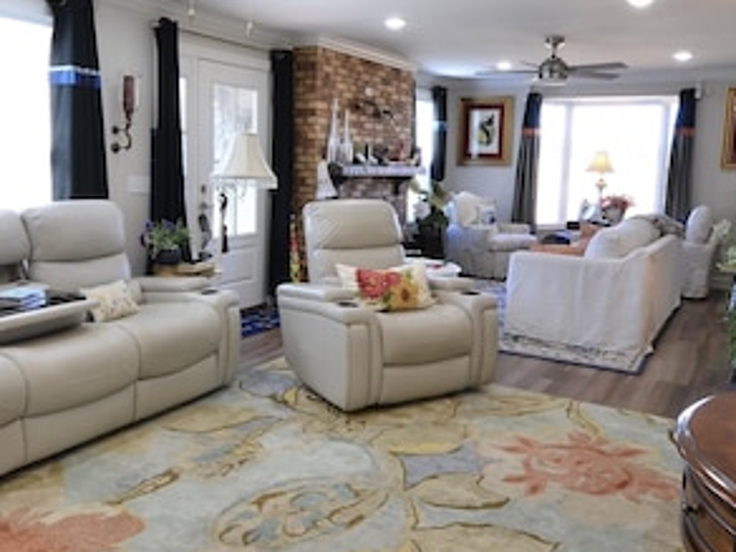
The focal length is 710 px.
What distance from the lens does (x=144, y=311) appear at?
12.3 ft

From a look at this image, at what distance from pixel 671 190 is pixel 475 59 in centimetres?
295

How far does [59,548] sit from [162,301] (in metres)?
1.77

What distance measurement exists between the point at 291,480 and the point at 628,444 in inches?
64.4

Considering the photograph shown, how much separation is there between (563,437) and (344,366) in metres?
1.10

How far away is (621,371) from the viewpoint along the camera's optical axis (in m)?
4.78

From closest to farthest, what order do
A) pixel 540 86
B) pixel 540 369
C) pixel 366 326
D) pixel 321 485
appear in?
pixel 321 485 < pixel 366 326 < pixel 540 369 < pixel 540 86

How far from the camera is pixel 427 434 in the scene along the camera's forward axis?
3564 millimetres

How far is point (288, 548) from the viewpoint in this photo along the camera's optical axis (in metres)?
2.51

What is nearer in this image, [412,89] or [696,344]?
[696,344]

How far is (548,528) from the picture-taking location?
2761 mm

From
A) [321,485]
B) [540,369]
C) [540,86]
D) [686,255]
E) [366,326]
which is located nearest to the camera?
[321,485]

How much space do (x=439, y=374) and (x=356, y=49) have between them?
12.5ft

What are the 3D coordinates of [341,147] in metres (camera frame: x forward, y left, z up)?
(6.63, 0.28, 1.22)

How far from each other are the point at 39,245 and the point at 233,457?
1.60m

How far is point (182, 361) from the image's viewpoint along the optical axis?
3635mm

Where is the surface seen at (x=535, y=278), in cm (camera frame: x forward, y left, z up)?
(533, -118, 0)

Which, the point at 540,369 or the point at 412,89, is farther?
the point at 412,89

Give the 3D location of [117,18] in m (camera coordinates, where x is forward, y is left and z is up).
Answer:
(4.54, 1.72, 1.75)

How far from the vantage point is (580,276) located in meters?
5.16

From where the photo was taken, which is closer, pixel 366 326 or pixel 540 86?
pixel 366 326

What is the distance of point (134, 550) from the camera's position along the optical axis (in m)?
2.43

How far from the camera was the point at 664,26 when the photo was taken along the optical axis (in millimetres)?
5755
